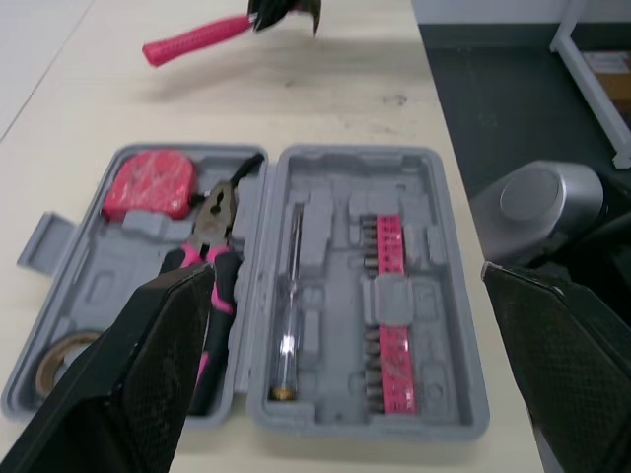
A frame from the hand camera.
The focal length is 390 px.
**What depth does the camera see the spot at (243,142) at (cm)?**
32.9 cm.

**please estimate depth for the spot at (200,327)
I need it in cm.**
9.0 cm.

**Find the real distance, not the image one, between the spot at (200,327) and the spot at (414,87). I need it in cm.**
34.8 cm.

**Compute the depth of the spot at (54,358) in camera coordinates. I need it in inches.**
8.3 in.

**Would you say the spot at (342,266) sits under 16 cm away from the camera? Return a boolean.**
False

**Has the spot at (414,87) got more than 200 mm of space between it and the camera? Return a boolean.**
True

